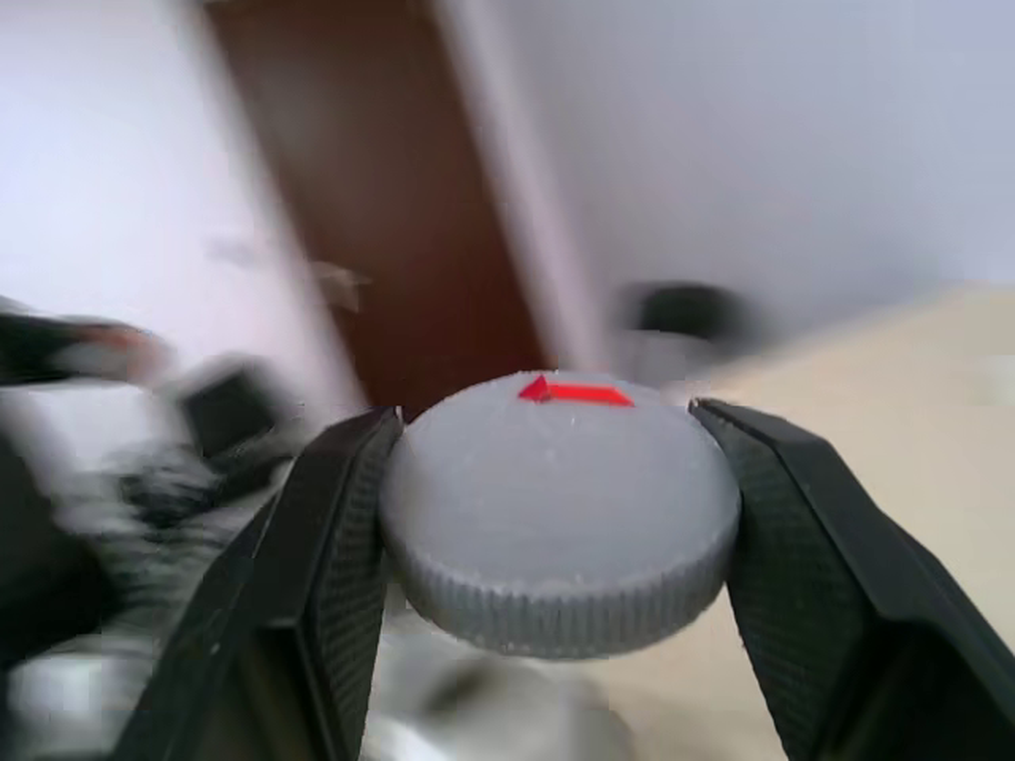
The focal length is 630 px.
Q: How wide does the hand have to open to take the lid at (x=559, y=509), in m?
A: 0.046
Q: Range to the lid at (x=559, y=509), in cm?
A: 8.1
